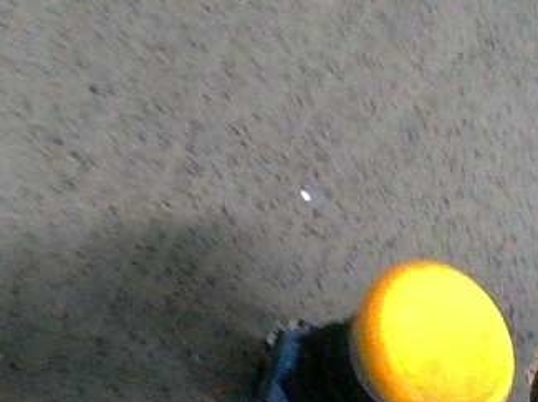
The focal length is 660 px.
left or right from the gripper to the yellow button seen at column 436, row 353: right
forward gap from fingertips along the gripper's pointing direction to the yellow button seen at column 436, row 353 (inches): 1.2
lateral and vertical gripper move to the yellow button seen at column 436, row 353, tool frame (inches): right 1.6, then down 0.8
